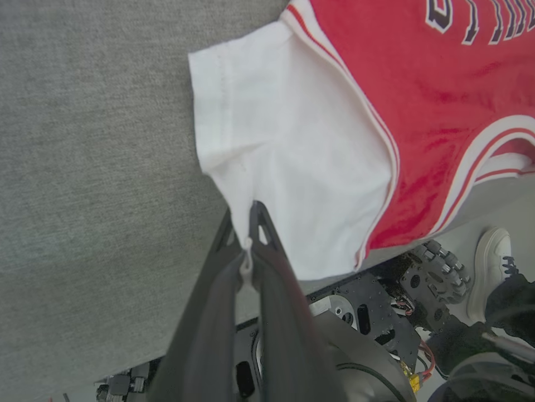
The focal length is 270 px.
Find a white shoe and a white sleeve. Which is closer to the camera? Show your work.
White shoe: pixel (494, 268), depth ≈ 75.1 cm
White sleeve: pixel (293, 154), depth ≈ 14.0 cm
Depths: 14.0 < 75.1
Answer: white sleeve
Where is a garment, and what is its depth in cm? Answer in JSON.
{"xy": [367, 112], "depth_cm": 14.8}
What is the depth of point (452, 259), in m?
0.461
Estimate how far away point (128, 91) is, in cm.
11.5
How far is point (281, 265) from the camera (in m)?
0.074
